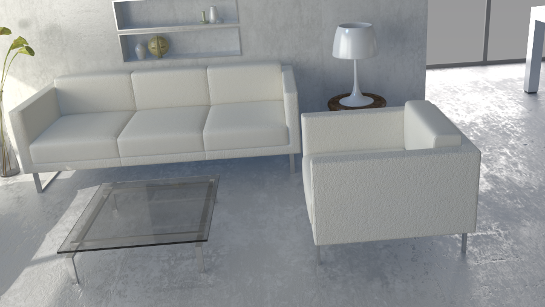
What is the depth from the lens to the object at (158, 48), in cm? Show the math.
Opposite edges: (158, 35), (158, 58)
Physical size across the line of sight ~ 18.3 cm
Size in pixels = 58 - 35 = 23 px
Focal length ~ 540 px
Depth = focal length * physical size / size in pixels = 540 * 18.3 / 23 = 429.7 cm
